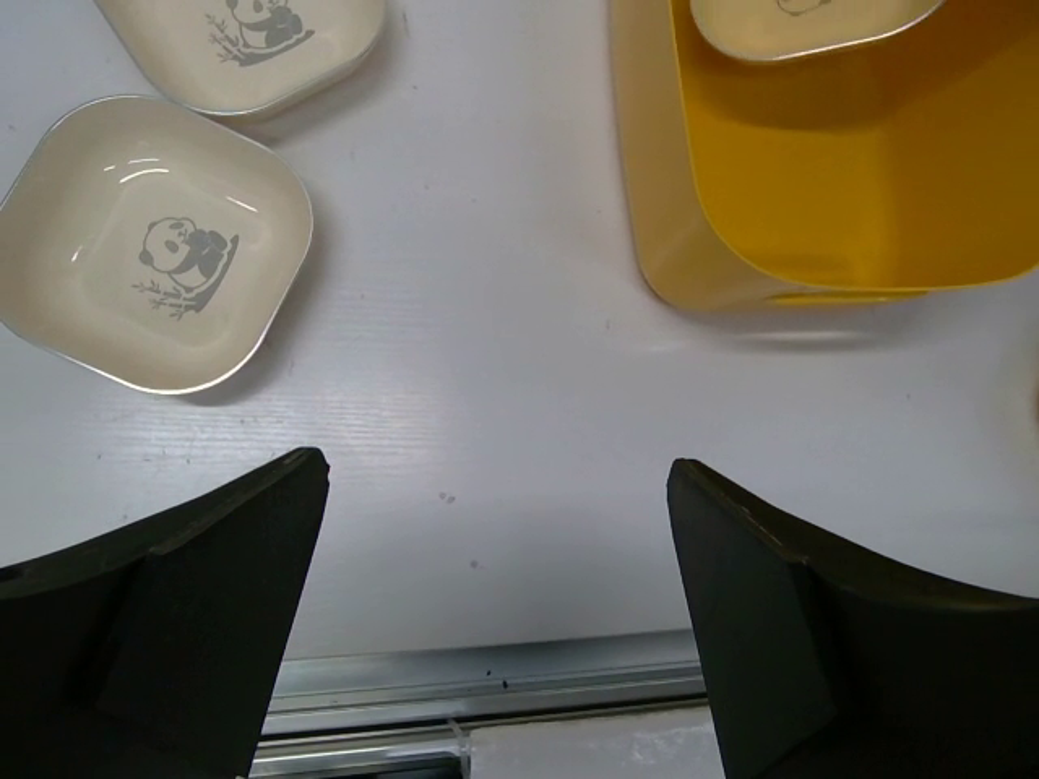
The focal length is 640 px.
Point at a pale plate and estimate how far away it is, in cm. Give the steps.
Position in the image: (156, 231)
Edges: (90, 367), (205, 118)
Span in the image = sqrt((205 - 90)**2 + (367 - 118)**2) = 274 px
Physical span ~ 14.9 cm
Depth = focal length * physical span / span in the image = 640 * 14.9 / 274 = 34.8 cm
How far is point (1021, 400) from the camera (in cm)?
43.2
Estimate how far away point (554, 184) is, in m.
0.398
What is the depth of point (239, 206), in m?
0.367
